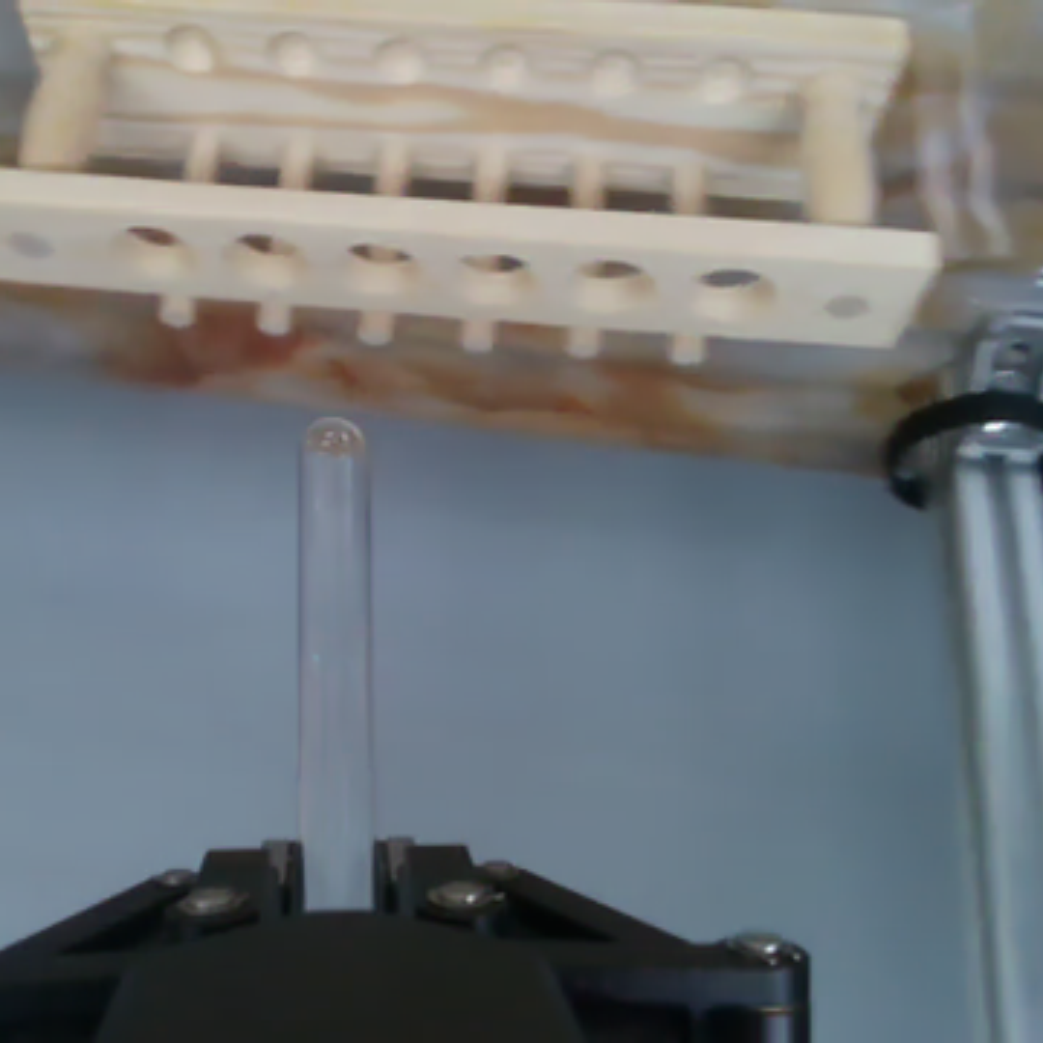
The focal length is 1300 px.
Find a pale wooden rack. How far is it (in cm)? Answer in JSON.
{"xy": [580, 97], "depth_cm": 37.0}
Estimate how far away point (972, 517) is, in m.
0.47
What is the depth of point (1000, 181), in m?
0.40
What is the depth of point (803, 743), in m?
0.68
